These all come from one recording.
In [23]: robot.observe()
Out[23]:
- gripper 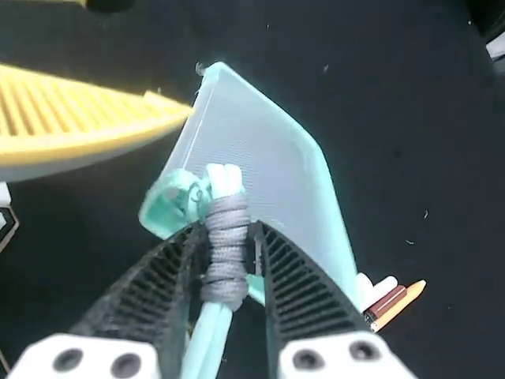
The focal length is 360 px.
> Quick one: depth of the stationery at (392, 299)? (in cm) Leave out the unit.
35.8
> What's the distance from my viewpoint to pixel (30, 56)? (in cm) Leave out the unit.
29.4
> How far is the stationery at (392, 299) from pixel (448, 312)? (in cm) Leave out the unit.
7.0
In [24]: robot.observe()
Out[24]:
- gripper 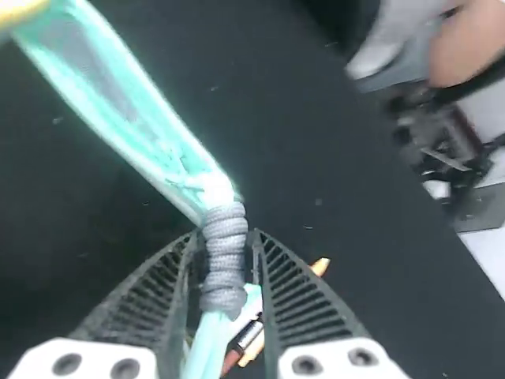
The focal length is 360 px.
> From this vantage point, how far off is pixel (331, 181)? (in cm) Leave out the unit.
44.8
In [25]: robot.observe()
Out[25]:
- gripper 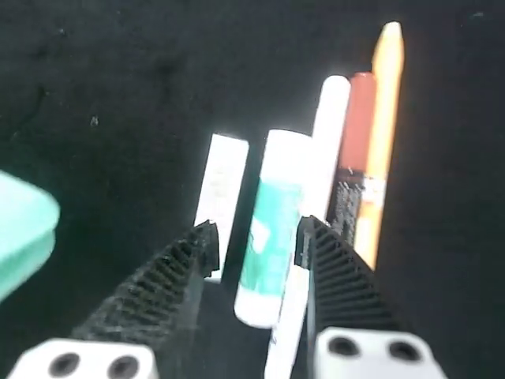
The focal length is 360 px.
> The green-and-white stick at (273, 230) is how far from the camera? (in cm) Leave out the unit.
15.4
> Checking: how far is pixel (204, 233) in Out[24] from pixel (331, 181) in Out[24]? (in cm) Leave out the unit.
34.6
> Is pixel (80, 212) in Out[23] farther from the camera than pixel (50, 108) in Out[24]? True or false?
False.
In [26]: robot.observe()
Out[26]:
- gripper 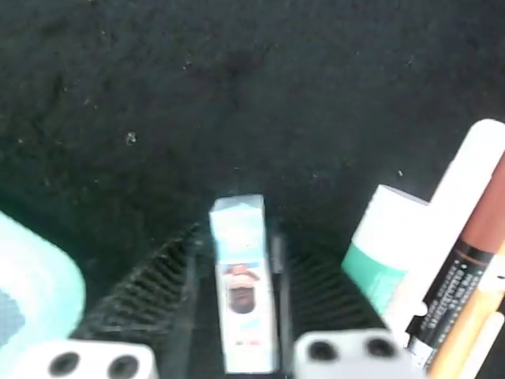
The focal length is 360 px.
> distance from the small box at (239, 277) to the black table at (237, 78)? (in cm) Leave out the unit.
6.5
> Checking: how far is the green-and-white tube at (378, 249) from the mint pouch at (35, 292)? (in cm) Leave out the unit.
12.0
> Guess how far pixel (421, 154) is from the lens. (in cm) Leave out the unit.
12.3
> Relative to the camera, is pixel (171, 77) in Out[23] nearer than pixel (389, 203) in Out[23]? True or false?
True.
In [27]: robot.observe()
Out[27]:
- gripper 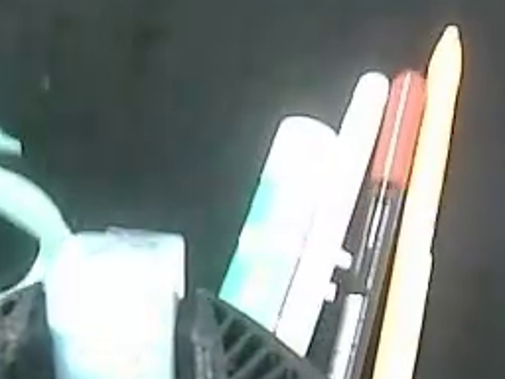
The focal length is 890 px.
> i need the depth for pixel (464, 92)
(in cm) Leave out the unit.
32.2
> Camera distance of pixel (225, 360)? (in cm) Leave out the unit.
11.2
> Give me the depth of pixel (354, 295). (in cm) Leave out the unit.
28.7
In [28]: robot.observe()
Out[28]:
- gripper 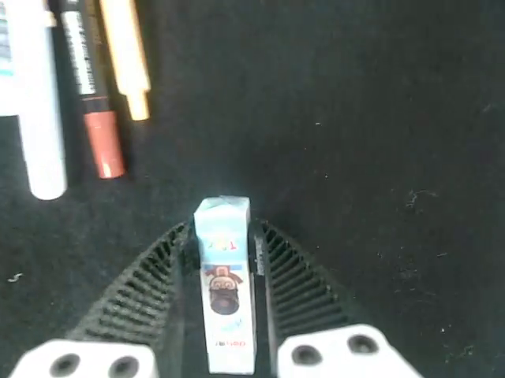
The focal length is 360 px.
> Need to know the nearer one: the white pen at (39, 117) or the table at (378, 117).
white pen
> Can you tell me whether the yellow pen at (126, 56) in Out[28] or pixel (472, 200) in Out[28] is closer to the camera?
yellow pen at (126, 56) in Out[28]
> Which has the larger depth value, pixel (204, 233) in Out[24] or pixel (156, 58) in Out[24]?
pixel (156, 58) in Out[24]
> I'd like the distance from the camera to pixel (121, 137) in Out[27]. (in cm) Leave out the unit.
29.5
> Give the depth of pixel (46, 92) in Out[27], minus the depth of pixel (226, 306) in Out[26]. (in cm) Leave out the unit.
17.4
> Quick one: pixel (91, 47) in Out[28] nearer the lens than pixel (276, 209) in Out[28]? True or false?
True.
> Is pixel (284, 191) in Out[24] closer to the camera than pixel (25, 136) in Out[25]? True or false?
False.
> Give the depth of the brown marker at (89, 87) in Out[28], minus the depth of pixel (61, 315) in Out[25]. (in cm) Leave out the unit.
-4.2
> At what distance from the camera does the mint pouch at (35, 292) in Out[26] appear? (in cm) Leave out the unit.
12.9
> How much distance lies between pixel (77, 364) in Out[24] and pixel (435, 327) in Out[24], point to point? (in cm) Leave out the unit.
48.8
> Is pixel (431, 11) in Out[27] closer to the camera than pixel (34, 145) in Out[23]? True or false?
False.
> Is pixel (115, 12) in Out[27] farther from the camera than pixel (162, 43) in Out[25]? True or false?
True.
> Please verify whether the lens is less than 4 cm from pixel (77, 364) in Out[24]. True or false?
False.
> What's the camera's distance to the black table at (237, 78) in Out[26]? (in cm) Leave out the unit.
11.7
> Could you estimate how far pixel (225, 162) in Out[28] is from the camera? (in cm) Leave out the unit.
15.1
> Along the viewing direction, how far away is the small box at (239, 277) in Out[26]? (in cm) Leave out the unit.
11.7
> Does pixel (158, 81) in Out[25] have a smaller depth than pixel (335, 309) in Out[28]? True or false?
False.
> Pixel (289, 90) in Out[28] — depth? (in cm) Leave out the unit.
14.9
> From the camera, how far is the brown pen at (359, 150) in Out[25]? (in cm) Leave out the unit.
16.2
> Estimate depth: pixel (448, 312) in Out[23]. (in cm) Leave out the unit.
37.4
